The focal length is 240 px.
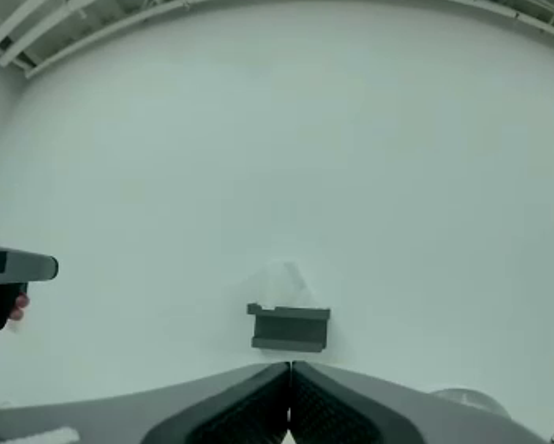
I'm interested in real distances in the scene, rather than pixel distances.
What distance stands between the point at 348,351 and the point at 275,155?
572mm

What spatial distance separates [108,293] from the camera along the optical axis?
0.671 meters

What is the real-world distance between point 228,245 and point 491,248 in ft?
2.418

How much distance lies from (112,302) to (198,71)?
93.1cm

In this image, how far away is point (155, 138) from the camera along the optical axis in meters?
0.818

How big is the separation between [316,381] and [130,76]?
1435mm

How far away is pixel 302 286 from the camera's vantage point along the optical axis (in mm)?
582

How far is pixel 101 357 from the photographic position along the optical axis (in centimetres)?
61.4

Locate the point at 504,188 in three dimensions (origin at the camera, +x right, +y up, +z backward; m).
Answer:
(0.691, 0.122, -0.554)

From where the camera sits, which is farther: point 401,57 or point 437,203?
point 401,57

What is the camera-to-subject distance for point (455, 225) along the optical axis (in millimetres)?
554

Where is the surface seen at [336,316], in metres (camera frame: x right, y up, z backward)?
(0.149, -0.236, -0.553)

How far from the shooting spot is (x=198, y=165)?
72.8 cm

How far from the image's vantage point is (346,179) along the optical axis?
644 millimetres

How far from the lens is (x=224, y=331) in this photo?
0.580 metres

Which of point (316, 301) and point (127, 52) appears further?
point (127, 52)

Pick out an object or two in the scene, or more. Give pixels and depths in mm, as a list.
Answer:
- roll [286,282]: 584 mm

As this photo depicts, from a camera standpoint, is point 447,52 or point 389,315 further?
point 447,52
